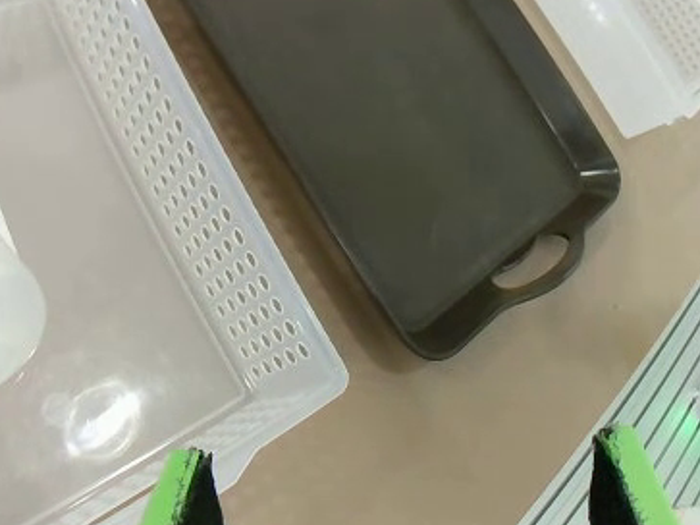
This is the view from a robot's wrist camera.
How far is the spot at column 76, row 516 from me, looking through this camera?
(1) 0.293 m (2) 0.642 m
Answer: 1
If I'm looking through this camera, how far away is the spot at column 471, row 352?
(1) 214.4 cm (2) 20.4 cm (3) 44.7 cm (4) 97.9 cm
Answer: 3
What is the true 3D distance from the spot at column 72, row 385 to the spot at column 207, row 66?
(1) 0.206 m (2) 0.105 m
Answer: 1
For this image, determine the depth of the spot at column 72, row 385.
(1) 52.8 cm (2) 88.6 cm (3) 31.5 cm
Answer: 3
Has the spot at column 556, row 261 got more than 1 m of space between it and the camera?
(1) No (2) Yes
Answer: 1
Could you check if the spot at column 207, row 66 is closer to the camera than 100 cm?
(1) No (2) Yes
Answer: 2
